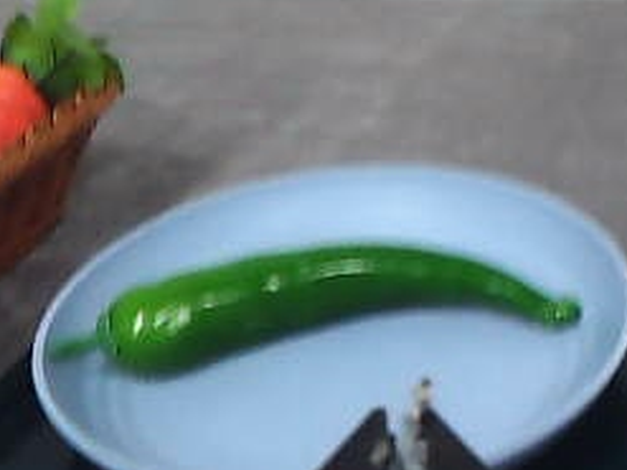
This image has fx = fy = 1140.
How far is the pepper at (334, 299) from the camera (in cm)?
39.3
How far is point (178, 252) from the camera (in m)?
0.439
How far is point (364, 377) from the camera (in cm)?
38.6
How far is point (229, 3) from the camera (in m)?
0.804
